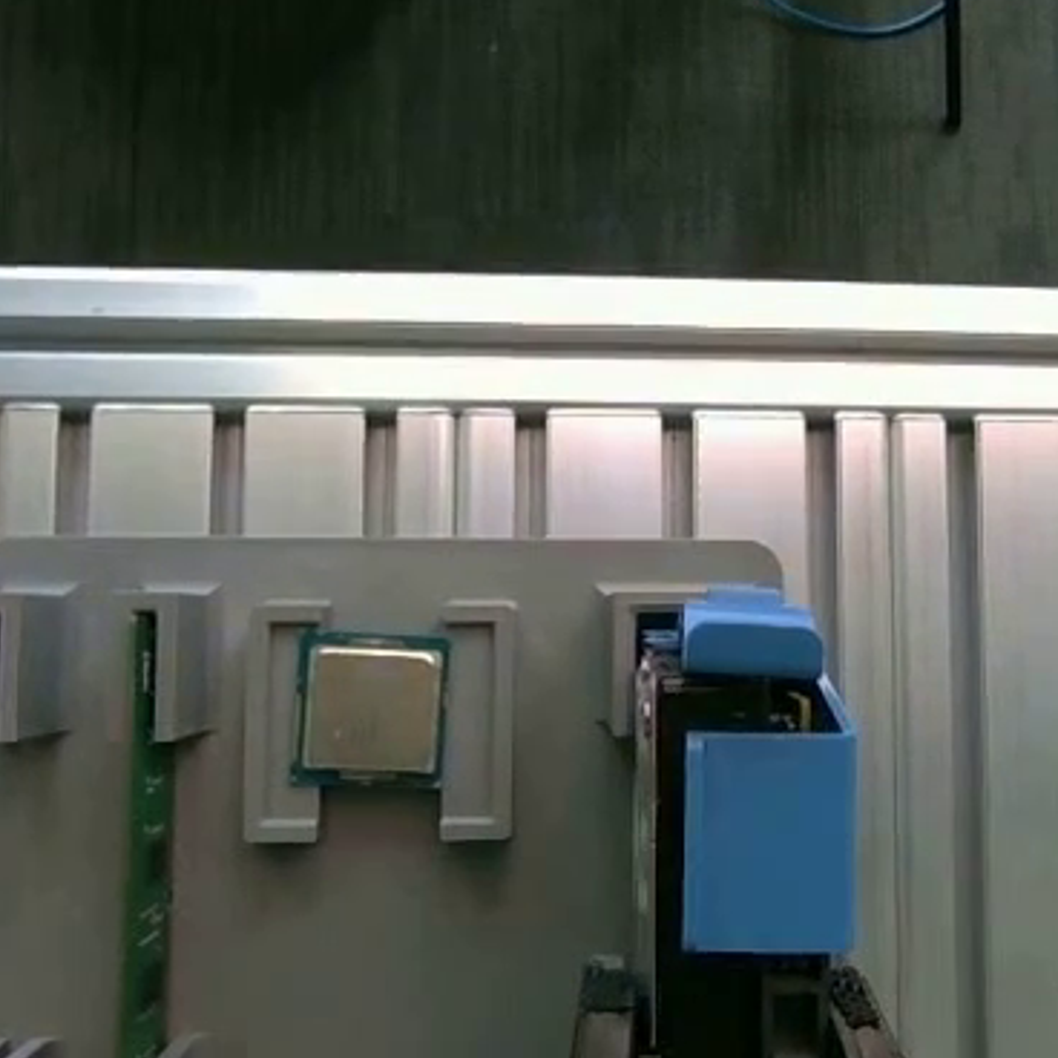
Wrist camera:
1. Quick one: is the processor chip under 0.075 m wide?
Yes
